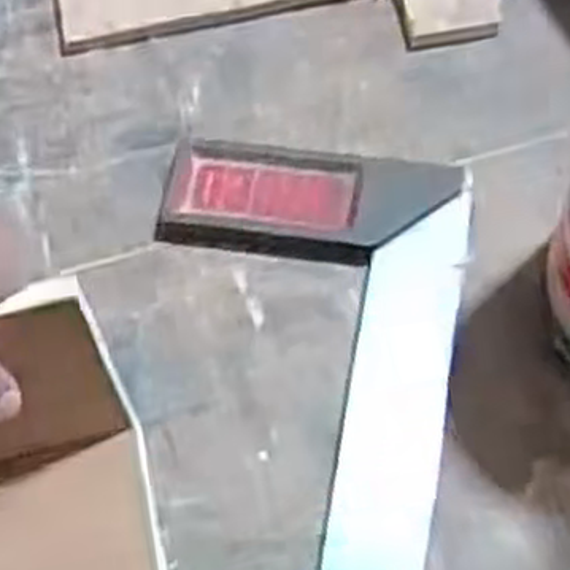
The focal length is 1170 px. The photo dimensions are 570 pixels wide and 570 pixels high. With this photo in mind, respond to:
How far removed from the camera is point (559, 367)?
44.6 centimetres

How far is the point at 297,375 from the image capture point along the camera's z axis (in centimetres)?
45.3

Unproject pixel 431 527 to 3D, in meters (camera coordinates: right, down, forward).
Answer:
(0.054, 0.090, 0.427)

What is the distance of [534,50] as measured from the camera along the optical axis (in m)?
0.52

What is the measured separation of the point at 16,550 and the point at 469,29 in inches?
11.44

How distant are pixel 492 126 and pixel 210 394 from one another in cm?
17.0

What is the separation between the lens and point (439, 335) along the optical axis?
17.95 inches

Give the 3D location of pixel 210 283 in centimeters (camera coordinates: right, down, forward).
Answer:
(-3.0, 0.0, 47.9)

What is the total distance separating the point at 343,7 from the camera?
0.53 metres

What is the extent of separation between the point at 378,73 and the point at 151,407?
0.18 meters

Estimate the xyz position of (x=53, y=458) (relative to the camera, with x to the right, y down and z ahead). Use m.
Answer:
(-0.087, 0.065, 0.439)

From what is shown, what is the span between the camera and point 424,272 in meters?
0.47

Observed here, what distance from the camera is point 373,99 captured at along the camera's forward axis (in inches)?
20.42

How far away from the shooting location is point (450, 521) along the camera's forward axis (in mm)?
428

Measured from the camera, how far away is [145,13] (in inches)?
21.24

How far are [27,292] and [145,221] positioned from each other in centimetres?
13.2

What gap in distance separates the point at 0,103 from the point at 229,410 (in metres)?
0.18

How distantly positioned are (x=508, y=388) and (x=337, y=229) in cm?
9.5
